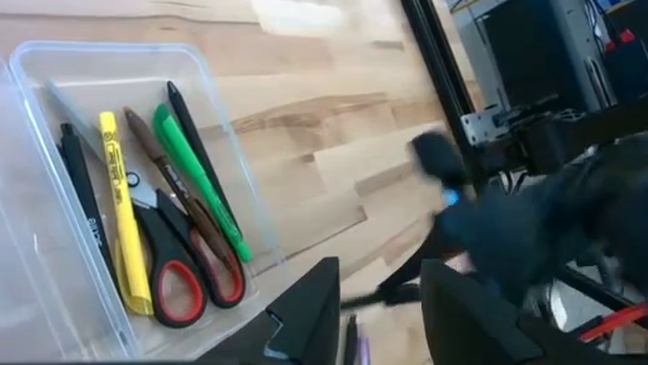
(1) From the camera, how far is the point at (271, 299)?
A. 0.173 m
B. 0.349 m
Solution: B
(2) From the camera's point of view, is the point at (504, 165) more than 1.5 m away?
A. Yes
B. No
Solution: B
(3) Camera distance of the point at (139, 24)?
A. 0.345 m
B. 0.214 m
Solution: A
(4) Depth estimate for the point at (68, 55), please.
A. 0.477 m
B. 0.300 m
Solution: B
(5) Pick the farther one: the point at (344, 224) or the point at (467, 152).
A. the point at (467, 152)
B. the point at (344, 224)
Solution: A
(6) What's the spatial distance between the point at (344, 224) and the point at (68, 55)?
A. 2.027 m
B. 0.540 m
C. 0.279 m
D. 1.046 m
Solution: C
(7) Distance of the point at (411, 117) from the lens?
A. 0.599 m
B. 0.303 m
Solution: A
